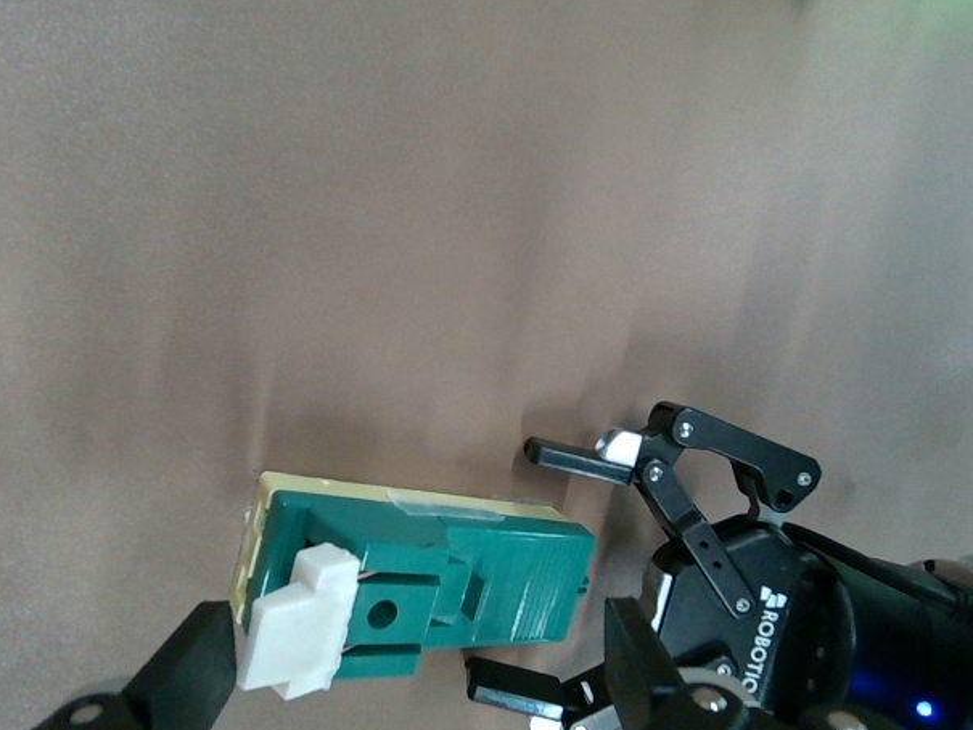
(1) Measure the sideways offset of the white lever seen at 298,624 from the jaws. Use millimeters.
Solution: Left by 30 millimeters.
